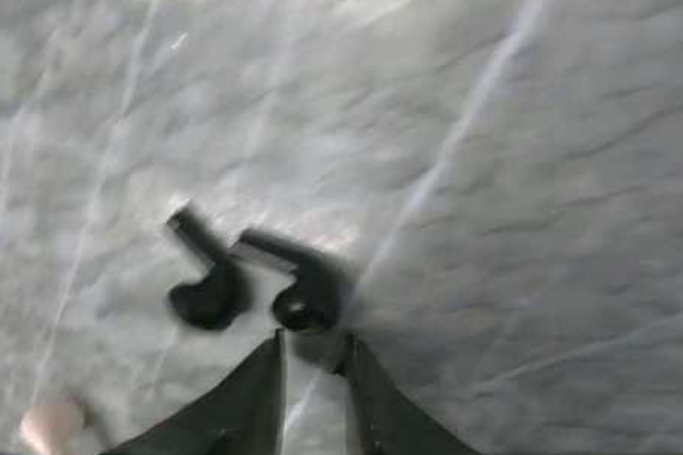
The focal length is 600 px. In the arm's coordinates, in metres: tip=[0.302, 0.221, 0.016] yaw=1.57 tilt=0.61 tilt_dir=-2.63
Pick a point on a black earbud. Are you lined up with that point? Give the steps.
Black earbud: pixel (305, 307)
Going straight down, the gripper lands at: (320, 346)
Offset right in the picture ≈ -0.001 m
Offset up in the picture ≈ 0.014 m
Picture right, in the arm's axes = (cos(yaw), sin(yaw)) = (cos(1.57), sin(1.57)) = (0.001, 1.000)
Picture up, in the arm's axes = (-sin(yaw), cos(yaw)) = (-1.000, 0.001)
Move = offset right · picture right + offset up · picture up = -0.001 · (0.001, 1.000) + 0.014 · (-1.000, 0.001) = (-0.014, -0.001) m
Target = tip + move = (0.302, 0.221) + (-0.014, -0.001) = (0.288, 0.220) m
Length of the move = √((-0.014)² + (-0.001)²) = 0.014 m
Lined up (within 0.02 m)? 0.014 < 0.02, so yes
